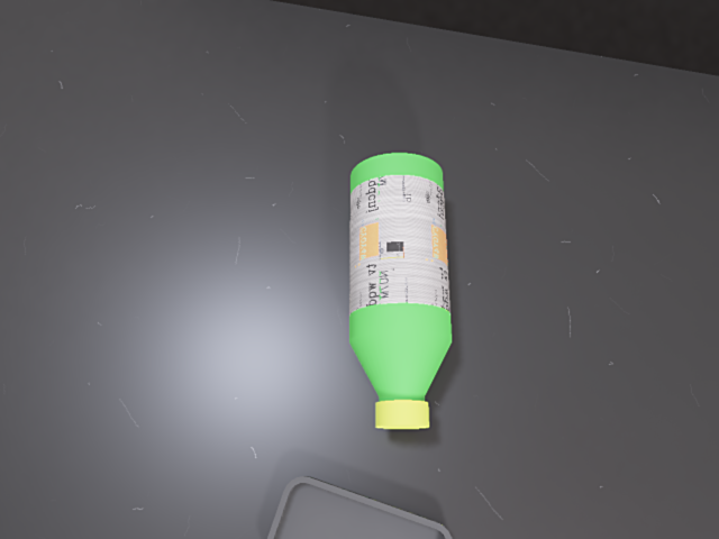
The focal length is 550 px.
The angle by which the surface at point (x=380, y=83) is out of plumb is 90°.
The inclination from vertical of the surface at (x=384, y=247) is 73°.
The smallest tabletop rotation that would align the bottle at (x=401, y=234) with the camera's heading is 4°.
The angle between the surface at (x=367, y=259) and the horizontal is 39°.
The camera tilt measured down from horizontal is 70°.
